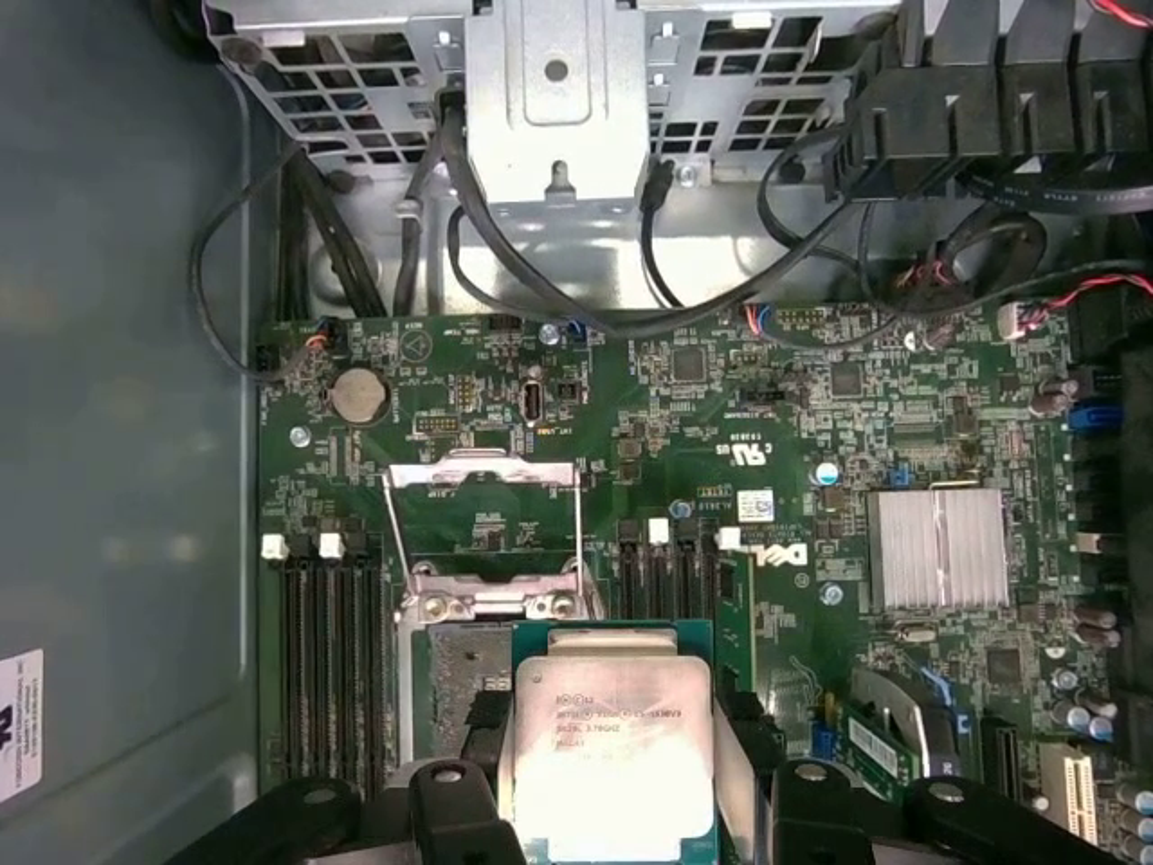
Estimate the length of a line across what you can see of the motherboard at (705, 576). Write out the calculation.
Real size ≈ 30.0 cm
Endpoints: (262, 573), (1082, 580)
Size in pixels = sqrt((1082 - 262)^2 + (580 - 573)^2) = 820 px
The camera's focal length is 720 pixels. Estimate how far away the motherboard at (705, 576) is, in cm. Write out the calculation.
Depth = focal length * real size / size in pixels = 720 * 30.0 / 820 = 26.3 cm
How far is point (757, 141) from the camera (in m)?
0.269
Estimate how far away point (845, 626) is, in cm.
25.8
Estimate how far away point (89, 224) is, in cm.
18.0
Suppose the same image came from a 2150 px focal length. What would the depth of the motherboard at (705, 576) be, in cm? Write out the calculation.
Depth = focal length * real size / size in pixels = 2150 * 30.0 / 820 = 78.7 cm
